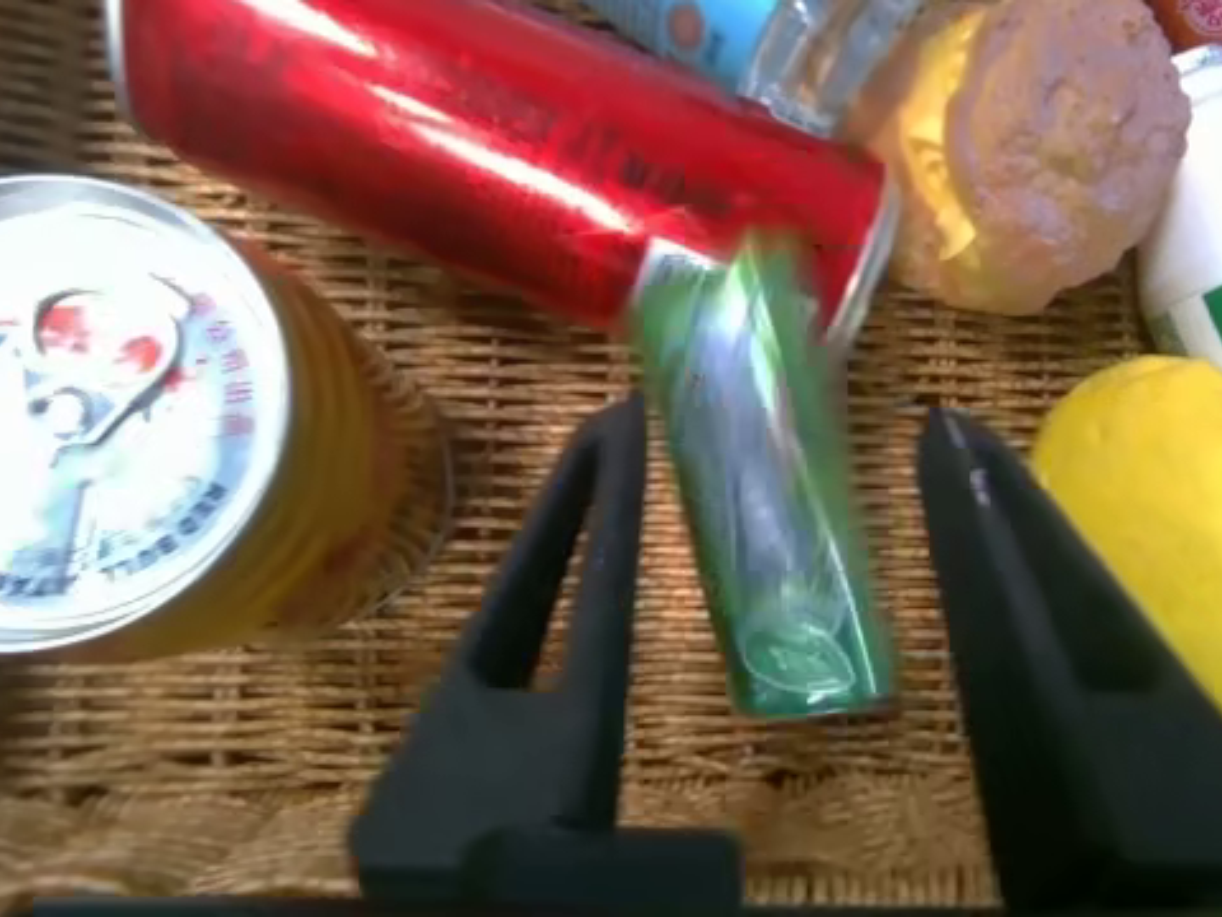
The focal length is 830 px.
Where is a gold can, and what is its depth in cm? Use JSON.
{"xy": [128, 421], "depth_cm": 10.3}
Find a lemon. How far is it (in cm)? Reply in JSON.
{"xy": [1197, 523], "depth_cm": 15.9}
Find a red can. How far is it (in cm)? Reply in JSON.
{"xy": [484, 154], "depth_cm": 15.4}
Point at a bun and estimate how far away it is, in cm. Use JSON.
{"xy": [1045, 141], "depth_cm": 17.4}
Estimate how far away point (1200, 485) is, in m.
0.160
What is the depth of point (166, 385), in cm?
10.5
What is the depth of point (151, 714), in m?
0.183
